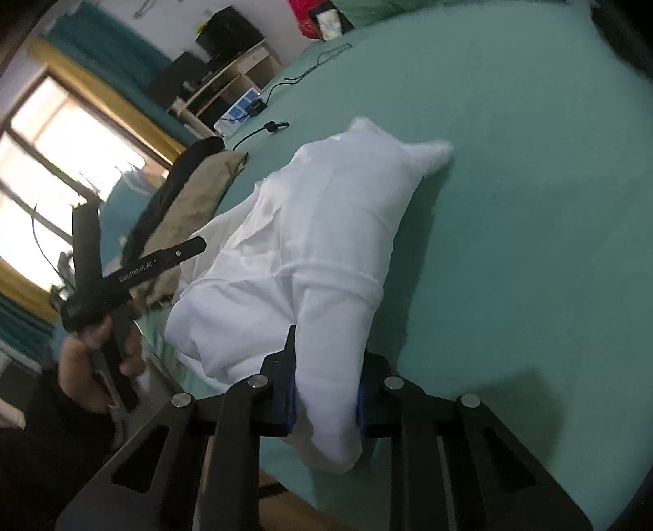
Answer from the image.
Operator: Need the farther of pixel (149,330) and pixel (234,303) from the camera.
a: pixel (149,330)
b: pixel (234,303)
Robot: a: pixel (149,330)
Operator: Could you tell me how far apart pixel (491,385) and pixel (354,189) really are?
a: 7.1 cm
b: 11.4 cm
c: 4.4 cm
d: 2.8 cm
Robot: b: 11.4 cm
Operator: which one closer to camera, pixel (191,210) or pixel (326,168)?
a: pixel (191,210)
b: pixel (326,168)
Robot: b: pixel (326,168)
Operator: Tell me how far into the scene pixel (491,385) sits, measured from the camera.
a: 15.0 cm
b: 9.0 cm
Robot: b: 9.0 cm
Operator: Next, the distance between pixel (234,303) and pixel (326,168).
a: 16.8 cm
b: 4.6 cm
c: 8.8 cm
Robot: c: 8.8 cm
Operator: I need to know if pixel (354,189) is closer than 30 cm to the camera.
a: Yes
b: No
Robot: a: Yes
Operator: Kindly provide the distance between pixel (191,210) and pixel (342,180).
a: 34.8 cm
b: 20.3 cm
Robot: a: 34.8 cm
